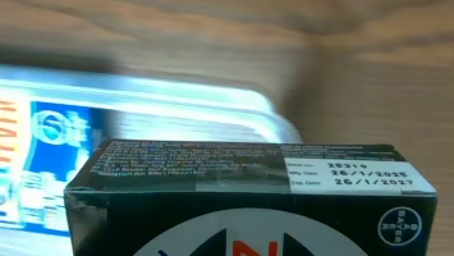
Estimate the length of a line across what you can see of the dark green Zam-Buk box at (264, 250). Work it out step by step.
Physical size ≈ 6.0 cm
Edge pixels: (74, 249), (424, 251)
Size in pixels = √((424 − 74)² + (251 − 249)²) = 350 px
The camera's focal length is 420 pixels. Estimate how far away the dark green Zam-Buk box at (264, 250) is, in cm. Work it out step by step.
Distance = focal length × physical size ÷ size in pixels = 420 × 6.0 ÷ 350 = 7.2 cm
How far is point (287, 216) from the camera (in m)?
0.069
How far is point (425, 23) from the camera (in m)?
0.255
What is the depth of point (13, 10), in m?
0.272
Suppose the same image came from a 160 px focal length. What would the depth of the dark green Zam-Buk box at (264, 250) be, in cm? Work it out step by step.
Distance = focal length × physical size ÷ size in pixels = 160 × 6.0 ÷ 350 = 2.7 cm
